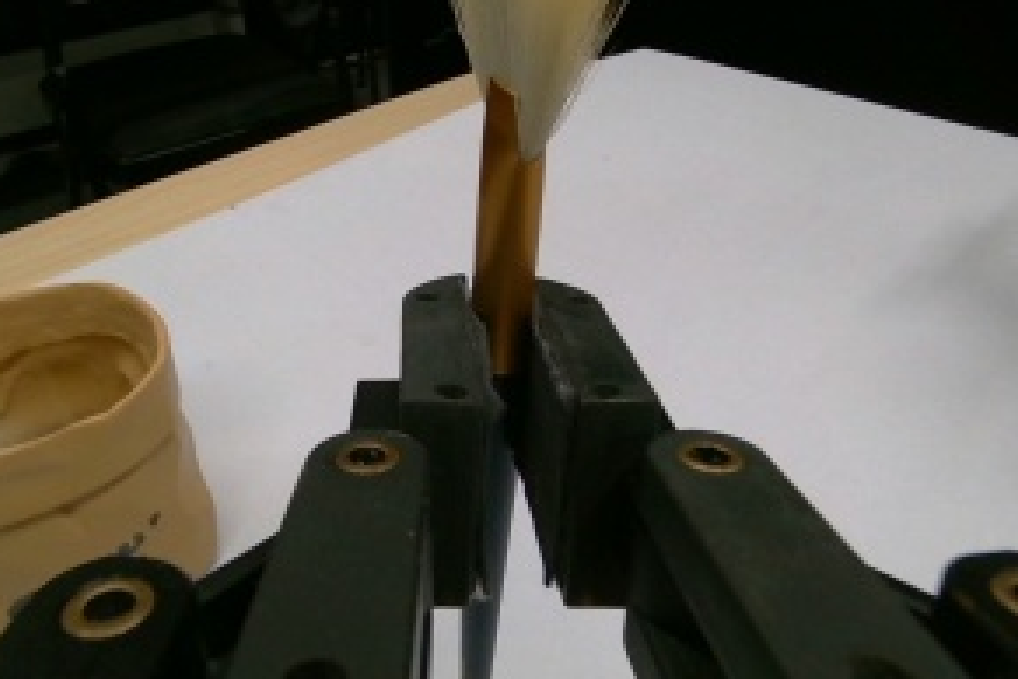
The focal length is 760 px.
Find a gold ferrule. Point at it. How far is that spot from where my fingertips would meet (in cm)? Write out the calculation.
Where the fingertips would meet: at (511, 357), depth ≈ 11.2 cm
Gold ferrule: at (509, 215), depth ≈ 9.4 cm
Ahead = object depth - fingertip depth = 9.4 - 11.2 = -1.8 cm
Right of the fingertips ≈ -0.2 cm
Down from the fingertips ≈ -1.8 cm
Straight-line distance = √(ahead² + right² + down²) = √((-1.8)² + (-0.2)² + (-1.8)²) = 2.6 cm
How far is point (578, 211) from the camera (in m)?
0.40
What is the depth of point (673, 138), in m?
0.48
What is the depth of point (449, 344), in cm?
9.2
